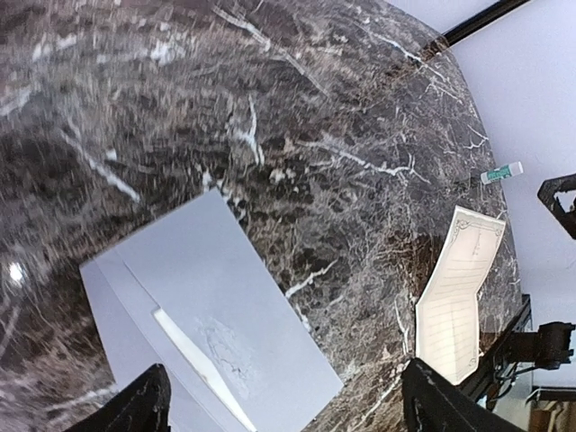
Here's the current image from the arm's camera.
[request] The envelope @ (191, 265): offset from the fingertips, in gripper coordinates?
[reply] 6.9cm to the left, then 3.6cm down, then 12.5cm forward
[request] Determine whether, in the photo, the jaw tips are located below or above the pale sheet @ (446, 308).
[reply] below
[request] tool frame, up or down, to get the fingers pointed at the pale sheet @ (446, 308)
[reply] down
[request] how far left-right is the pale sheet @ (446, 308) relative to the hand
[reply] 22.7cm to the right
